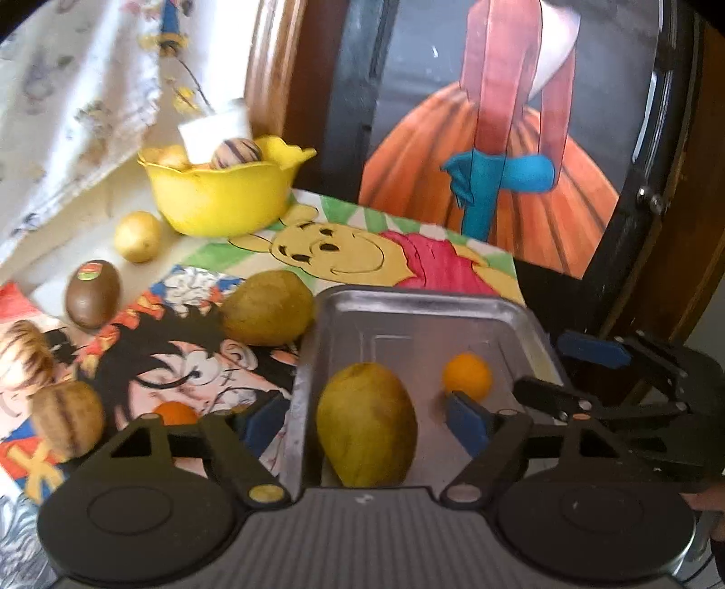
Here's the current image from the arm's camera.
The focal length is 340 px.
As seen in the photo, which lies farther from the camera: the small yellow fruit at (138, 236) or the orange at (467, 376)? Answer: small yellow fruit
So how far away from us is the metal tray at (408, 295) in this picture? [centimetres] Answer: 29.9
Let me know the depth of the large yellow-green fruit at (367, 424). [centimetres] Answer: 14.9
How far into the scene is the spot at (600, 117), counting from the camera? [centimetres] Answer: 50.1
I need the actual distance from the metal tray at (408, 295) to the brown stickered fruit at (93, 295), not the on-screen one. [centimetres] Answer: 26.9
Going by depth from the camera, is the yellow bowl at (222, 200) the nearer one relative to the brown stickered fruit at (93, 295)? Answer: no
